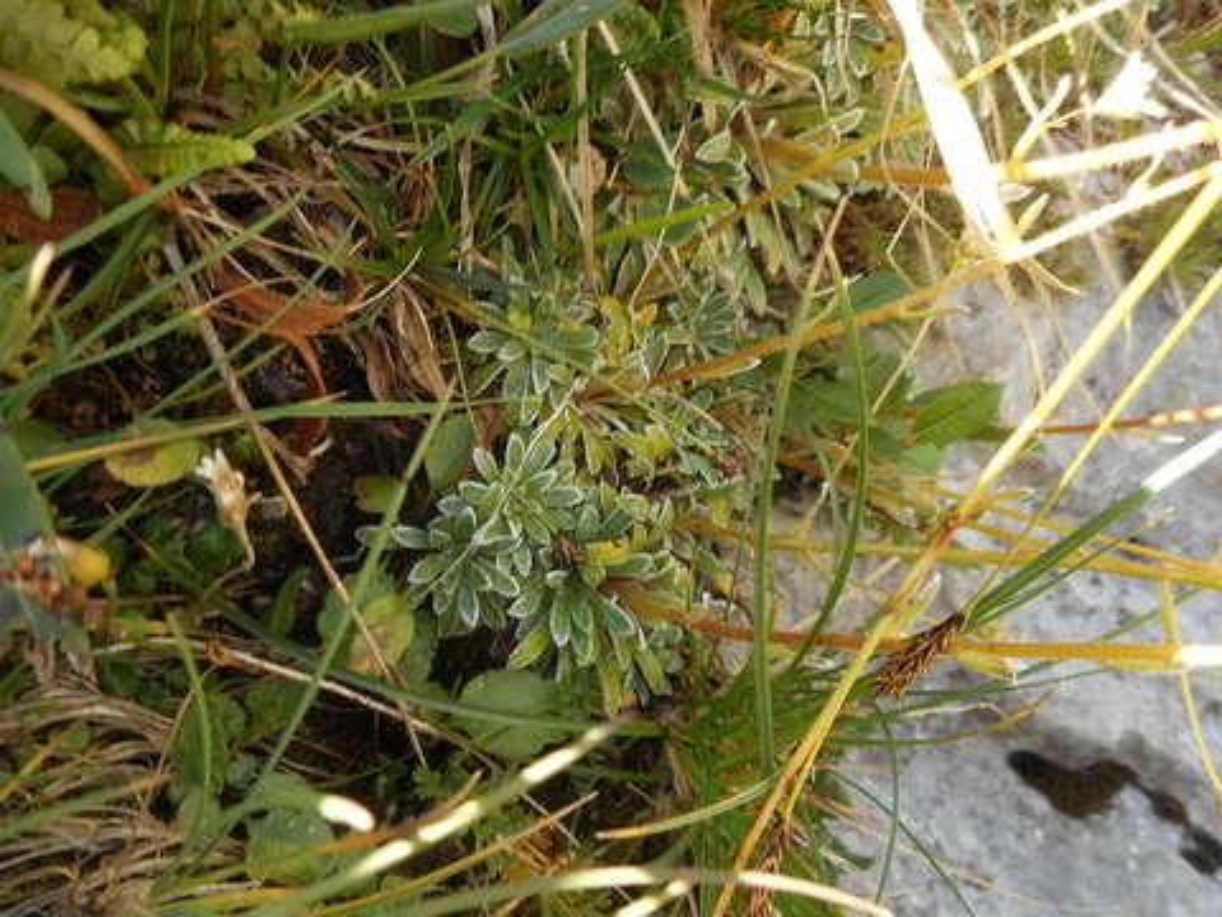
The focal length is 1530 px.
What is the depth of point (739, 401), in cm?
34.1
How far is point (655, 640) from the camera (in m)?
0.323
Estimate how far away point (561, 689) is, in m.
0.311
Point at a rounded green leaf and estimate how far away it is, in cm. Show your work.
Position in the image: (286, 846)
Opposite edges: (248, 854), (332, 839)
Span in pixels = sqrt((332 - 248)**2 + (854 - 839)**2) = 85 px
Actual span ~ 1.5 cm
Depth = focal length * actual span / span in pixels = 1530 * 1.5 / 85 = 27.0 cm
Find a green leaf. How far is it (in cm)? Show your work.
Position in the image: (179, 149)
Opposite edges: (126, 143), (253, 154)
Span in pixels = sqrt((253 - 126)**2 + (154 - 143)**2) = 127 px
Actual span ~ 2.1 cm
Depth = focal length * actual span / span in pixels = 1530 * 2.1 / 127 = 25.3 cm
